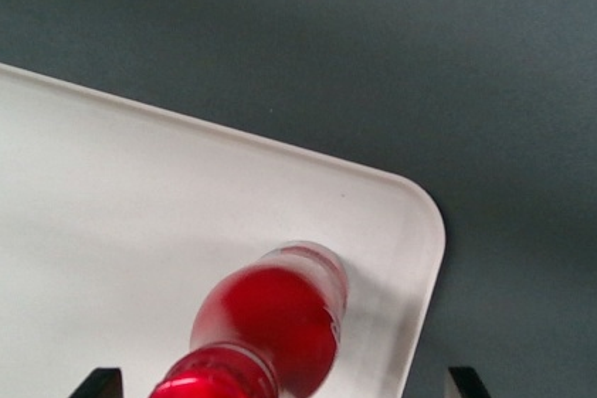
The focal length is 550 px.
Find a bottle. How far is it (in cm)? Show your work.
Location: (267, 327)
Endpoints: (191, 331), (307, 397)
Span in the image = sqrt((307 - 191)^2 + (397 - 331)^2) = 133 px
Real span: about 4.3 cm
Distance from the camera = focal length * real span / span in the image = 550 * 4.3 / 133 = 17.8 cm
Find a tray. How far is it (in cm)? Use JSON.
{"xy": [46, 224], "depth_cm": 31.4}
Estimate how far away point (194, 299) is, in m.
0.307
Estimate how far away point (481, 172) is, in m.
0.298
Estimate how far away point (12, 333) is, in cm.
31.4
